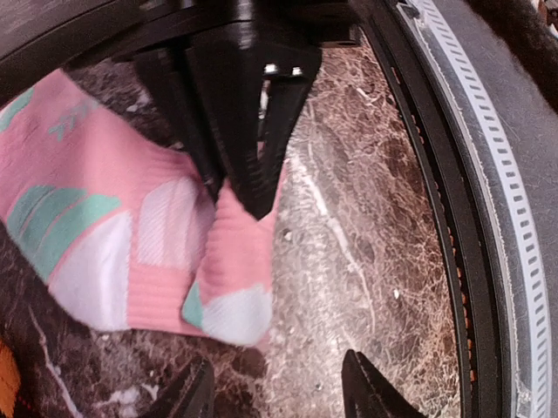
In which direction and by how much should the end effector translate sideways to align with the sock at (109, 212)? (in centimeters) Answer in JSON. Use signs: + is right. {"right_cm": -7.5}
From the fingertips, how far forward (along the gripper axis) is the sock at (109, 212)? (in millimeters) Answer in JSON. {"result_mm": 47}
